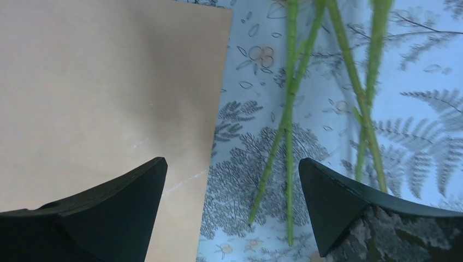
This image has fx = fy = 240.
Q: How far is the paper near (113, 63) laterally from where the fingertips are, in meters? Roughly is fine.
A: Left: 0.09 meters
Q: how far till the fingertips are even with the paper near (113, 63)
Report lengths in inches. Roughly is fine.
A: 3 inches
